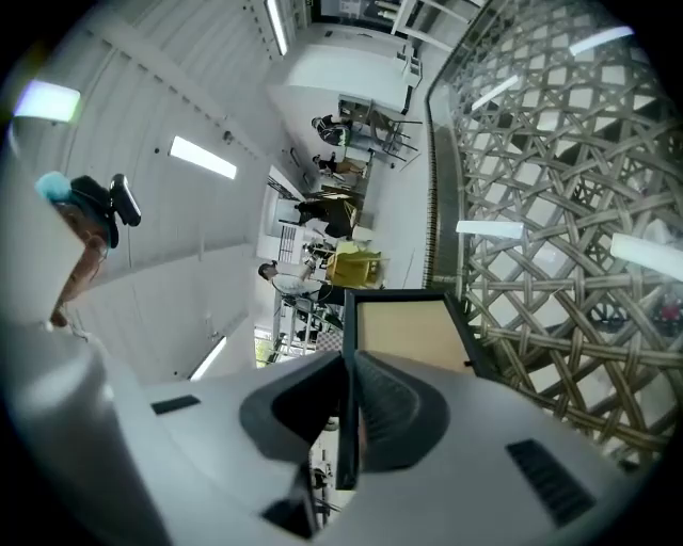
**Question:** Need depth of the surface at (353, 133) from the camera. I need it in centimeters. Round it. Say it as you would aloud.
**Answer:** two hundred sixteen centimetres

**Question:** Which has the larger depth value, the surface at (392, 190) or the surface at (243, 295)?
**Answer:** the surface at (243, 295)

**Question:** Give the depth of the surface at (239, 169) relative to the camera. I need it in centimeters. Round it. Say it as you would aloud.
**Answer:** two hundred forty-two centimetres

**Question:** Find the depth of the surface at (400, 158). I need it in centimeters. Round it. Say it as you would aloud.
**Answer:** two hundred one centimetres

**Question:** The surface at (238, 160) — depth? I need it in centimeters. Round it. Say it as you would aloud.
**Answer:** two hundred thirty centimetres

